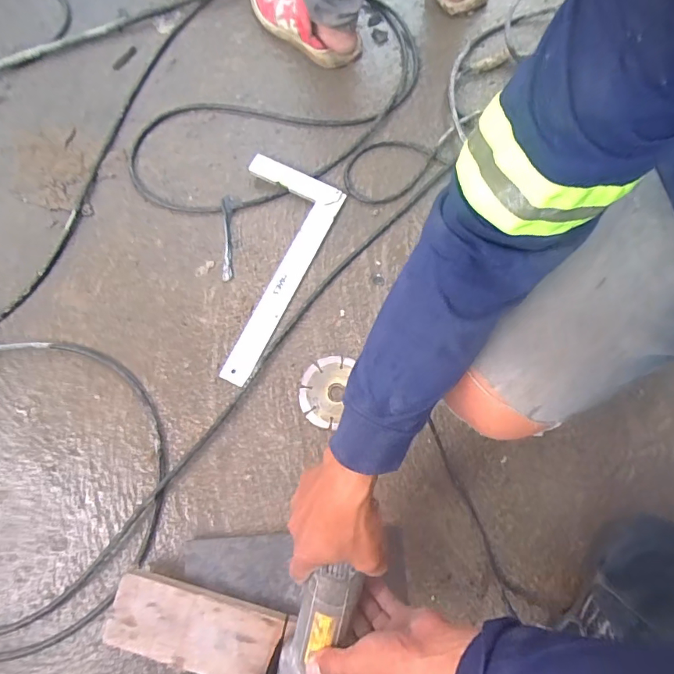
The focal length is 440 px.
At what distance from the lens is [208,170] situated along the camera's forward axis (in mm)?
764

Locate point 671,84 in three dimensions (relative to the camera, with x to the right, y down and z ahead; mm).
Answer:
(155, -117, 202)

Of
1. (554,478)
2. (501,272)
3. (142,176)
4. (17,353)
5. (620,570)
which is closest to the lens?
(501,272)

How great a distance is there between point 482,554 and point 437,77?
2.586ft

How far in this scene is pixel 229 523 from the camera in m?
0.601

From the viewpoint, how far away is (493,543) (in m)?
0.581

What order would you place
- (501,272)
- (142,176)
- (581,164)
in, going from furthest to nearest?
(142,176), (501,272), (581,164)

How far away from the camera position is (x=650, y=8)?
0.617 feet

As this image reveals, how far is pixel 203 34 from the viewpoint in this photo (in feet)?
2.813

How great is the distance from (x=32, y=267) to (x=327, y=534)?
25.69 inches

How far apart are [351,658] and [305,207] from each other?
60.7 centimetres

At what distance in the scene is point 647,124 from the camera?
21.6cm

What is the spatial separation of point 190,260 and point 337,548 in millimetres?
505

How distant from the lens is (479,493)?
0.599m

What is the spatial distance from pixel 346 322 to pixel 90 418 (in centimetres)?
40.2

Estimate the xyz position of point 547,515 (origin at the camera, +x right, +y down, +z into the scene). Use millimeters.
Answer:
(279, 236, 587)

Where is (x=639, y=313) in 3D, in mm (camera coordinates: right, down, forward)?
(242, -19, 350)

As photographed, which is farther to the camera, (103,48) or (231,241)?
(103,48)

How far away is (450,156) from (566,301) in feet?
1.558

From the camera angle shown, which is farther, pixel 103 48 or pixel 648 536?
pixel 103 48

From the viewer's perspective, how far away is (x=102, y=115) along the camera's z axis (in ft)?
2.615

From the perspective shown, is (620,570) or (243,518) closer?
(620,570)

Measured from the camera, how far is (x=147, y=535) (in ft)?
1.965
